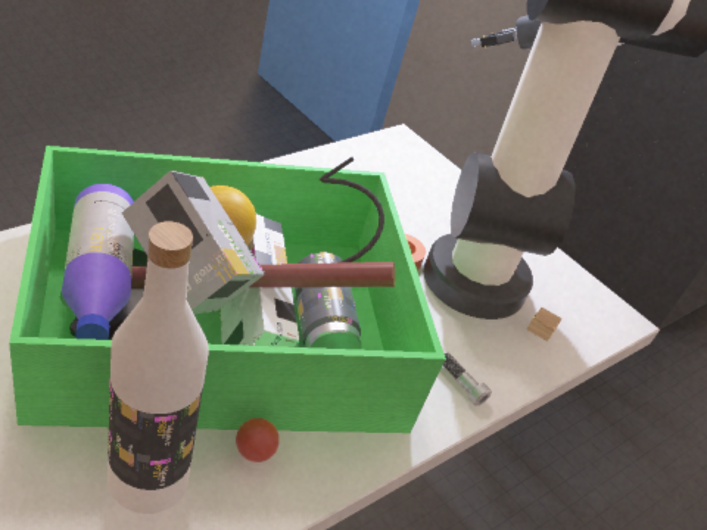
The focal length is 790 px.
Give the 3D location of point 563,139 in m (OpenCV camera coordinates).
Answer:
(0.222, -0.134, 0.886)

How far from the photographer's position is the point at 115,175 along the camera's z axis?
35.75 inches

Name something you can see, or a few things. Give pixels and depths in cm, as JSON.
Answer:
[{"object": "bottle", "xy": [156, 382], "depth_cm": 58.0}, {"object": "block", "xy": [544, 324], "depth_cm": 99.2}, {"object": "jar", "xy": [327, 312], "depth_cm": 85.5}]

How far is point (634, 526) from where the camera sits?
161.2 cm

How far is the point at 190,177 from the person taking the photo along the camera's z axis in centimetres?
79.0

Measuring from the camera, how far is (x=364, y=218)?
1018 mm

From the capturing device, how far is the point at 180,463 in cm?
67.0

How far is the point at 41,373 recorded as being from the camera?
2.263 feet

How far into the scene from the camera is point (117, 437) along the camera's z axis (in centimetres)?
64.1

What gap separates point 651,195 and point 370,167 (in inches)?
40.25

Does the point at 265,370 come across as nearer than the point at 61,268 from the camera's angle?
Yes

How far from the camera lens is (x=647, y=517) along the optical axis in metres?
1.637

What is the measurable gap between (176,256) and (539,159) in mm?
498

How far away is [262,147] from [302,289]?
147.3 cm

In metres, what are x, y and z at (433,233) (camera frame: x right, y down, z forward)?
(0.109, -0.043, 1.117)

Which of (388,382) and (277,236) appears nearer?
(388,382)

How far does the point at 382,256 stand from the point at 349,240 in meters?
0.101
